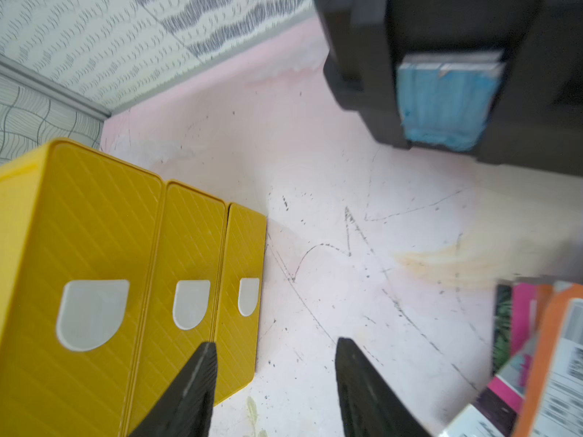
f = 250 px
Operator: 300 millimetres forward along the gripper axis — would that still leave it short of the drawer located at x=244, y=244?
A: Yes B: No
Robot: B
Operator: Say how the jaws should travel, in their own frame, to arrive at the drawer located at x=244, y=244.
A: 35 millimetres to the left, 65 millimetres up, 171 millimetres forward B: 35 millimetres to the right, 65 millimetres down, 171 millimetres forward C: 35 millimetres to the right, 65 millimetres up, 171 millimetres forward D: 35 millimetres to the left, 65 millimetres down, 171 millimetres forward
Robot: D
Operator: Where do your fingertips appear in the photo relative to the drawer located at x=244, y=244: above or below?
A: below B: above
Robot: A
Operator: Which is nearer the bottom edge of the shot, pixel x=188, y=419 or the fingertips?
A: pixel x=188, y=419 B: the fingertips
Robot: A
